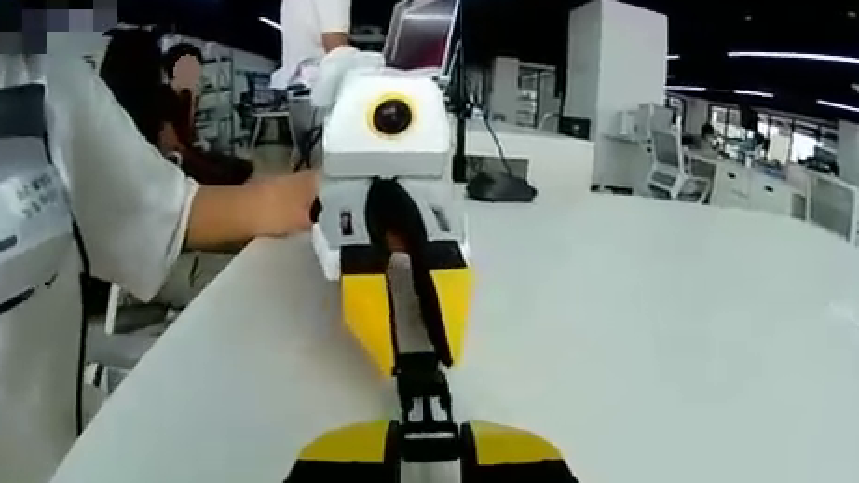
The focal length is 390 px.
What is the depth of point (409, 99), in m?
0.211
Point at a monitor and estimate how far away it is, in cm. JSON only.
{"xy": [423, 17], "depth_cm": 82.0}
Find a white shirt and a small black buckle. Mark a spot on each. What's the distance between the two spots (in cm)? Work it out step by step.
White shirt: at (315, 4), depth ~ 91.1 cm
Small black buckle: at (427, 422), depth ~ 13.0 cm
Difference in the image plane ~ 83.1 cm
Depth difference = 91.1 - 13.0 = 78.1 cm
Total distance = sqrt(difference in the image plane**2 + depth difference**2) = sqrt(83.1**2 + 78.1**2) = 114.0 cm
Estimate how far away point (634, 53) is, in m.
4.203
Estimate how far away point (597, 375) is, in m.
0.186
